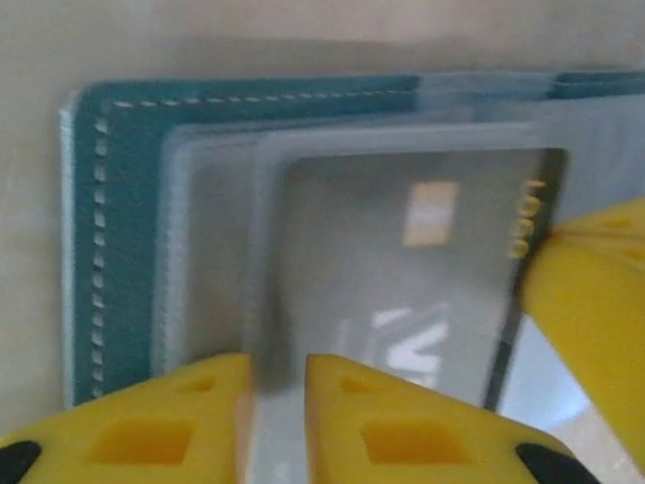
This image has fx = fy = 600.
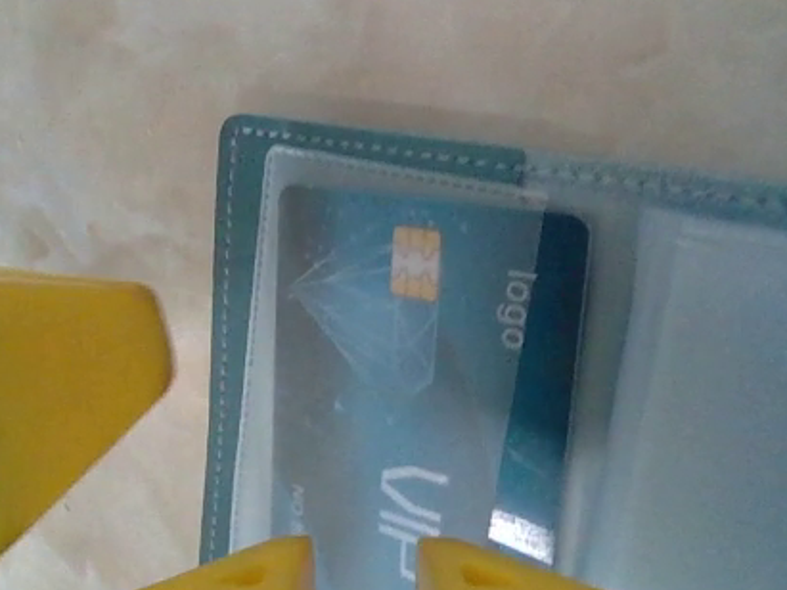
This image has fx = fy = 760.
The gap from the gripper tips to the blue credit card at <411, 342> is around 1.5 inches.
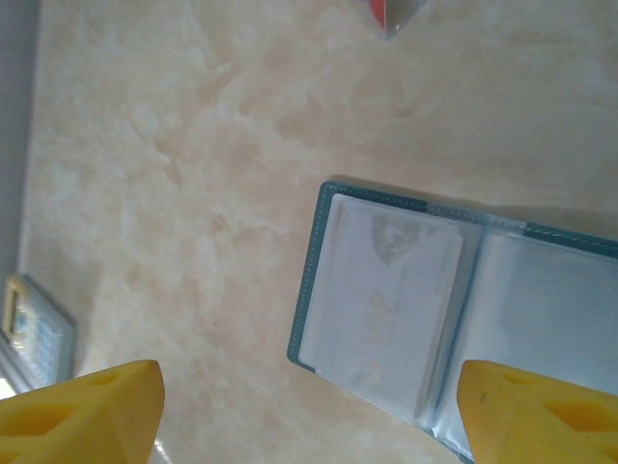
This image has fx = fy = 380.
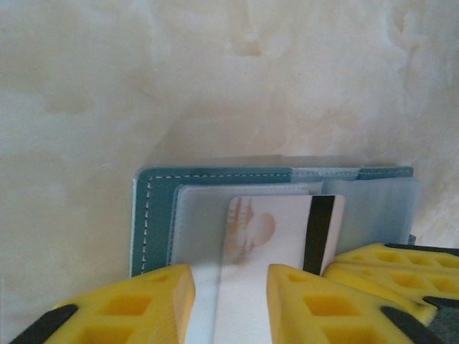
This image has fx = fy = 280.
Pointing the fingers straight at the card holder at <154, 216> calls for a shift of 0.9 inches left and 0.9 inches up.
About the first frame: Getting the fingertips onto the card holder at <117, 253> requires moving 0.8 inches left, 1.1 inches up and 0.2 inches back.
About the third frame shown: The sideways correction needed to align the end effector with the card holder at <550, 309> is 3.6 inches right.
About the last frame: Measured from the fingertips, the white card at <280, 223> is 1.1 inches away.
